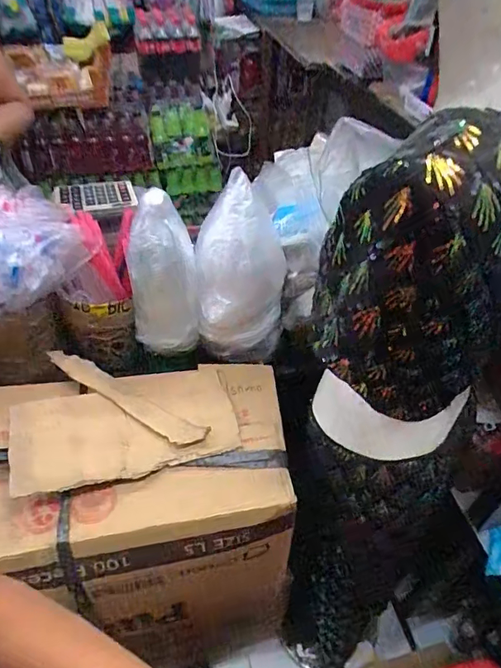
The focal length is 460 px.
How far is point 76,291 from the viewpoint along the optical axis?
0.77m

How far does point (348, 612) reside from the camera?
1.20 m

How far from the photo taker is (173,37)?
1.58 meters

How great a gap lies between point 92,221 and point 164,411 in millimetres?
315

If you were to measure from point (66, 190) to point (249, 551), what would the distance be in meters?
0.76

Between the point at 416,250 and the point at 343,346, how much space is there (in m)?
0.14

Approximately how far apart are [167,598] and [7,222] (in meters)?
0.59

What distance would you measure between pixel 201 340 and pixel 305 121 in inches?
37.19

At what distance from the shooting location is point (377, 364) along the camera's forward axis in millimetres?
510

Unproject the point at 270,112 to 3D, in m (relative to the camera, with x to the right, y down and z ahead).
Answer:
(0.069, -0.753, 1.567)

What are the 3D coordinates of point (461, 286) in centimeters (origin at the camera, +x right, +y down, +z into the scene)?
(18.0, -4.0, 39.3)

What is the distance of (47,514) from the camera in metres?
0.56

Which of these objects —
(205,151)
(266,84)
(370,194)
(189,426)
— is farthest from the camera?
(205,151)

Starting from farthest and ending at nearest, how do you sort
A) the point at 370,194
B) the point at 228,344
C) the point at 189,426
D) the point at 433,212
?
the point at 228,344
the point at 189,426
the point at 370,194
the point at 433,212

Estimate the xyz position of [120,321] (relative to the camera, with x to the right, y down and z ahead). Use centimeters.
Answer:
(-21.4, -2.1, 76.1)

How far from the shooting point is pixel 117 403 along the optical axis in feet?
2.18

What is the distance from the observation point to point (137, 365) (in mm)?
809

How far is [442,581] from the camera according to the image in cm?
116.5

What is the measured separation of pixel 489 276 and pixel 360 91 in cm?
88.4

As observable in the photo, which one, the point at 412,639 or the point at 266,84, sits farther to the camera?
the point at 266,84

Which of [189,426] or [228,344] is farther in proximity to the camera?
[228,344]

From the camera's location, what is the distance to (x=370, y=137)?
2.125 ft
